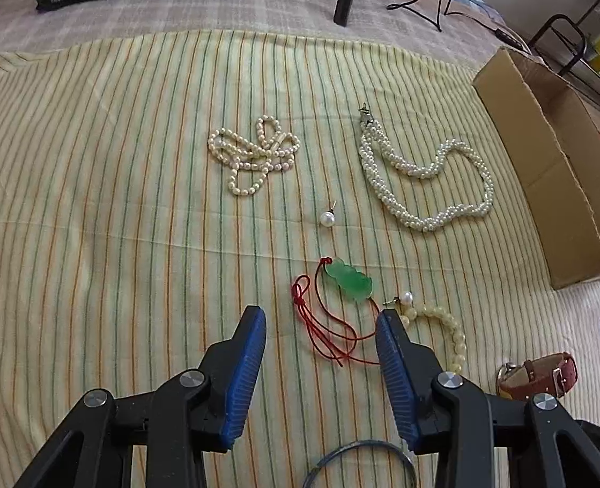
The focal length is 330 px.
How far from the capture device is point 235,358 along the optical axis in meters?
0.084

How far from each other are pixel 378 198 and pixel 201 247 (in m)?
0.115

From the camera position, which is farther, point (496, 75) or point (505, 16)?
point (505, 16)

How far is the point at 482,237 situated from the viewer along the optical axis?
0.729 feet

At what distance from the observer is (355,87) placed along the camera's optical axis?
0.803ft

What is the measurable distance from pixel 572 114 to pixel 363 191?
36.1cm

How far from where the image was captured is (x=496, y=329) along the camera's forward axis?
7.78 inches

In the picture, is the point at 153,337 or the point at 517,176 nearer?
the point at 153,337

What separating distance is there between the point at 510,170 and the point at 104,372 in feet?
1.144

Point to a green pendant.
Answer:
[349,283]

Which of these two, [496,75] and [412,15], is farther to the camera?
[412,15]

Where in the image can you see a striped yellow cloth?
[49, 216]

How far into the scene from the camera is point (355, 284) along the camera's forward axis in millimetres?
181

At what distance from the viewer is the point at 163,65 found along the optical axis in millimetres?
206

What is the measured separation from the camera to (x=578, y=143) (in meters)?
0.302

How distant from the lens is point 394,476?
5.81 inches

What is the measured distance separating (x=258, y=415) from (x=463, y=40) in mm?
501

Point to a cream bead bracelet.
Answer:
(457,340)

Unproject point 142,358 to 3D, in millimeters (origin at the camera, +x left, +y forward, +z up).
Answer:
(77, 141, -56)

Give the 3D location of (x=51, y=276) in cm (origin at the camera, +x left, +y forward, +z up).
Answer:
(13.2, 13.9, -1.8)
